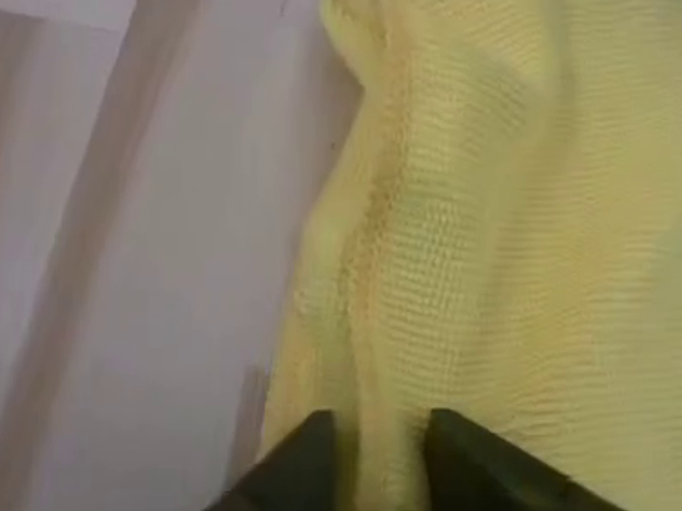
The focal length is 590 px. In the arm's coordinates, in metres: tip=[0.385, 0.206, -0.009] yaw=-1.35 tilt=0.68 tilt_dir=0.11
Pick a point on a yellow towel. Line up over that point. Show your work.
Yellow towel: at (599, 272)
Spot straight below the gripper: (373, 428)
Gap right in the image ~ 0.047 m
Gap up in the image ~ 0.032 m
Image right, in the arm's axes = (cos(yaw), sin(yaw)) = (cos(-1.35), sin(-1.35)) = (0.219, -0.976)
Image up, in the arm's axes = (-sin(yaw), cos(yaw)) = (0.976, 0.219)
Move = gap right * image right + gap up * image up = 0.047 * (0.219, -0.976) + 0.032 * (0.976, 0.219) = (0.042, -0.039) m
Target = tip + move = (0.385, 0.206) + (0.042, -0.039) = (0.427, 0.167) m
Length of the move = sqrt(0.042**2 + (-0.039)**2) = 0.057 m
Lined up before the move (within 0.02 m)? 0.057 >= 0.02, so no
